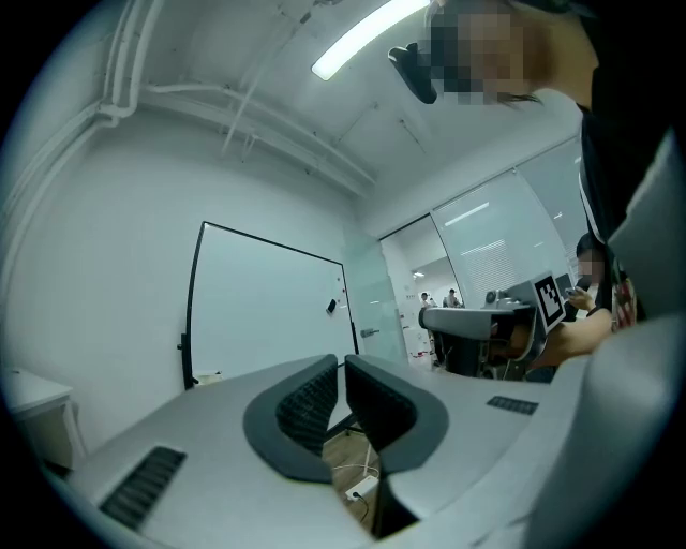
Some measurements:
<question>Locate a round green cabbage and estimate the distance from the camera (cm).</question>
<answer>I don't see any round green cabbage in this image.</answer>
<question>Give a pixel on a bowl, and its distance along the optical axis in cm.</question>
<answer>I can't see the bowl here.</answer>
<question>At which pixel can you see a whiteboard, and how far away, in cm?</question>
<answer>column 269, row 311, 76.8 cm</answer>
